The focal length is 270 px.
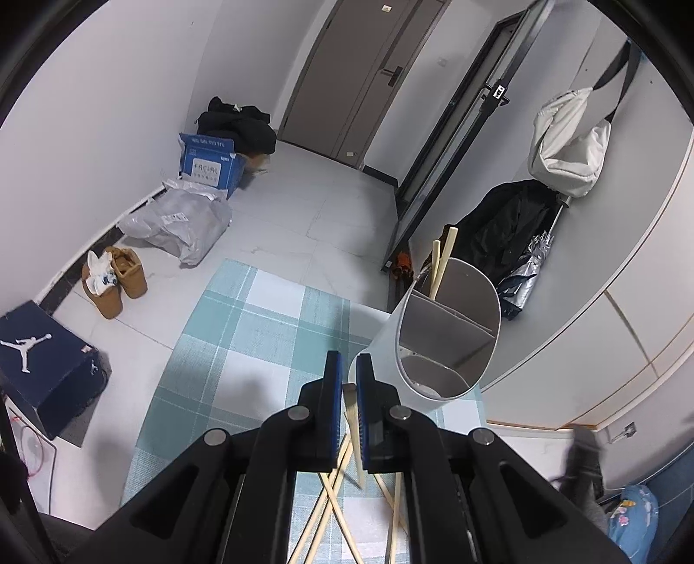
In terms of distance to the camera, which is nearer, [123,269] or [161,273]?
[123,269]

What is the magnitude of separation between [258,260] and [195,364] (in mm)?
803

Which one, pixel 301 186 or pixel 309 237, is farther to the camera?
pixel 301 186

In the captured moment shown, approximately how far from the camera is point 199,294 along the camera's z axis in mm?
781

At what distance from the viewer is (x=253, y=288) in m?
0.348

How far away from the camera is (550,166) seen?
0.377 m

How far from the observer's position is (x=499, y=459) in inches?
2.14

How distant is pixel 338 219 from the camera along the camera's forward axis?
1.481 meters

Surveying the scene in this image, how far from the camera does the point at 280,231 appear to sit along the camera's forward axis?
1.182 meters

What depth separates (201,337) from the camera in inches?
10.64

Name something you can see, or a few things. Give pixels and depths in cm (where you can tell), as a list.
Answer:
- dark shoebox (39,347)
- blue box (208,165): 102.1 cm
- loose chopsticks (330,499): 20.6 cm
- checked cloth (243,330): 30.1 cm
- grey divided utensil holder (434,347): 26.6 cm
- pale wooden chopstick (352,425)

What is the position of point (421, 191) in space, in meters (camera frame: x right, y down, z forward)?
(0.449, -0.619, 1.460)

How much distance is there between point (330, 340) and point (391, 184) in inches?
92.72

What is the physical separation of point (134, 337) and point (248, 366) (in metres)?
0.584

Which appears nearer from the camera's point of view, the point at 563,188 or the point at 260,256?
the point at 563,188

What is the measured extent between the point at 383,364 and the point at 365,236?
4.230 feet

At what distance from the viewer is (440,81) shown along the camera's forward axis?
1.637 meters

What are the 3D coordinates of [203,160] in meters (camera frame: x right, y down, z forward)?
(-0.661, -0.630, 1.000)
